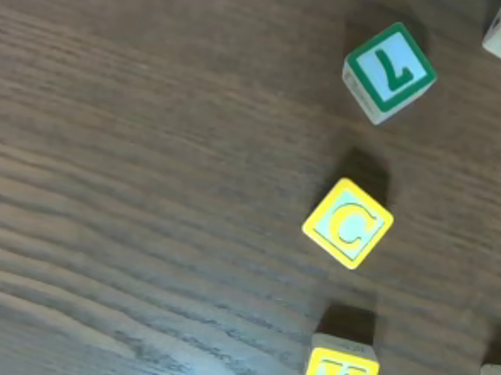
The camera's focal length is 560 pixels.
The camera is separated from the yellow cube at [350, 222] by 24.1 cm.
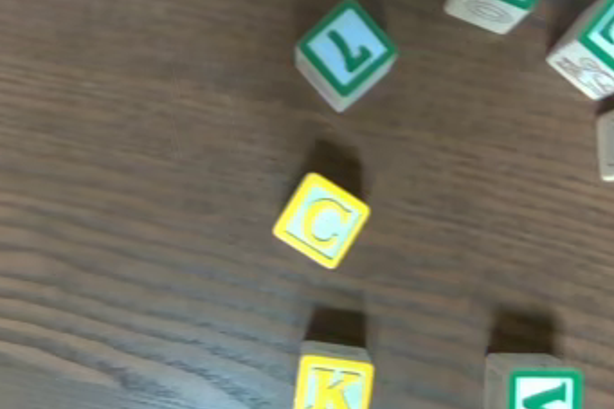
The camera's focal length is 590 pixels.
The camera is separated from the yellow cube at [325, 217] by 23.6 cm.
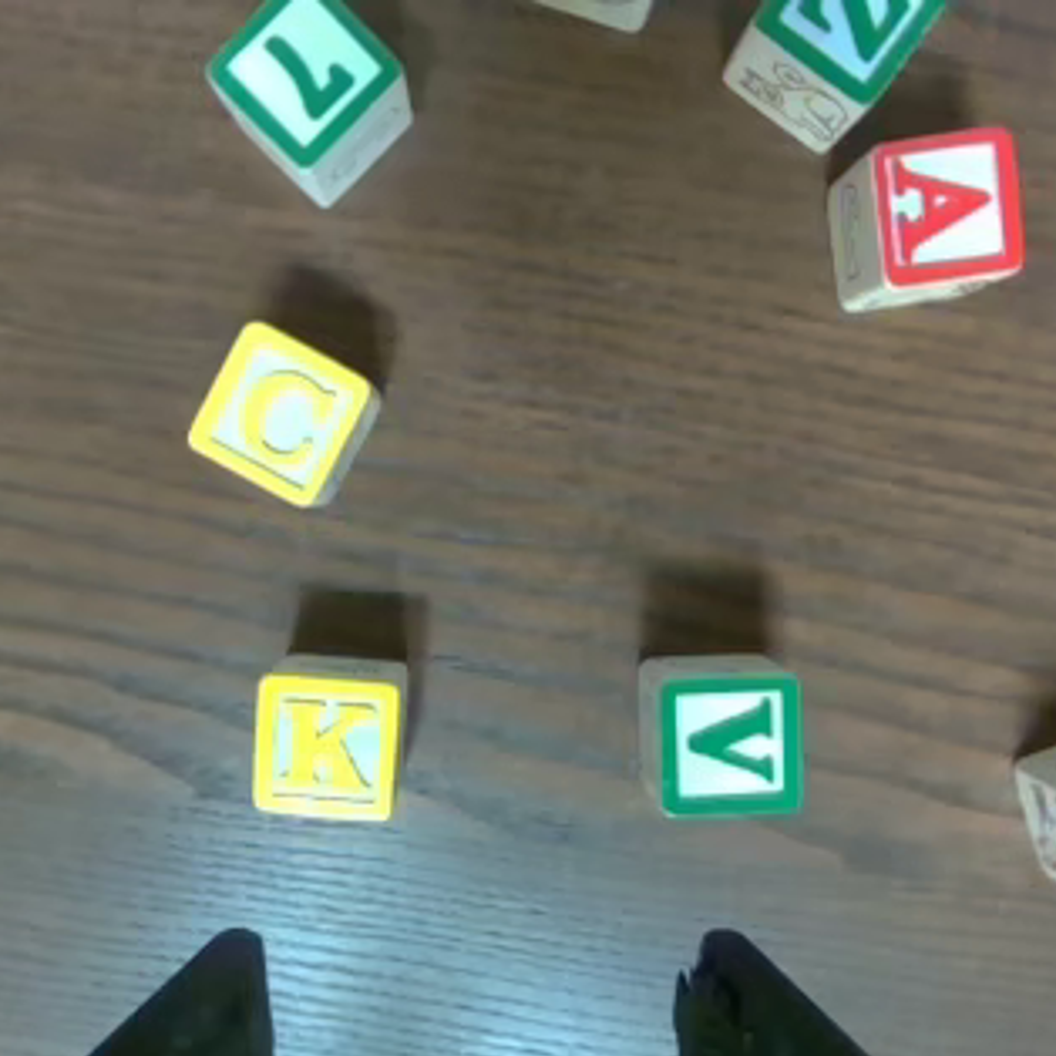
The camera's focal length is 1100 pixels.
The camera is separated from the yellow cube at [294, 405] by 22.7 cm.
